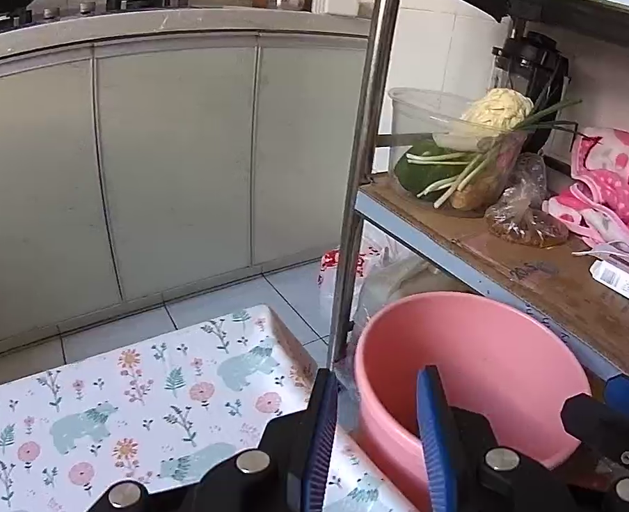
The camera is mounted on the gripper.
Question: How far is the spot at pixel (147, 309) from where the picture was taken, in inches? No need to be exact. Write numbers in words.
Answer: Forty-five inches.

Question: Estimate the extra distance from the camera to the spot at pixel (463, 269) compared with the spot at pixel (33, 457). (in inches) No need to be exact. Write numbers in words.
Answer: Eleven inches.

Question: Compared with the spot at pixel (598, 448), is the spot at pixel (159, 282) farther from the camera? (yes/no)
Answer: Yes.

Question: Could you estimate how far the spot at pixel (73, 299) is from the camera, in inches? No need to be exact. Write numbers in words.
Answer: Thirty-nine inches.

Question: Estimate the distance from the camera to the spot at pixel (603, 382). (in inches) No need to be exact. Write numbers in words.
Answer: Fifteen inches.

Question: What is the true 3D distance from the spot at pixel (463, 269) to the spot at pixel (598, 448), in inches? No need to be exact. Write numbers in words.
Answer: Seventeen inches.

